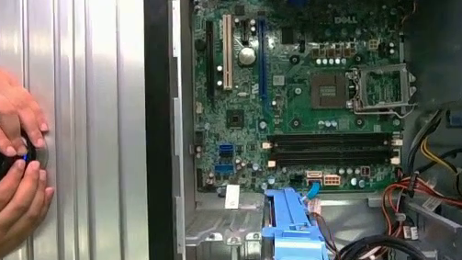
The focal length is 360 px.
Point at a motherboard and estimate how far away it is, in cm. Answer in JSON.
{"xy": [302, 88], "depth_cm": 42.9}
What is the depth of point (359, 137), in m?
0.42
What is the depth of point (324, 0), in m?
0.43
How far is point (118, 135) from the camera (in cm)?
45.3
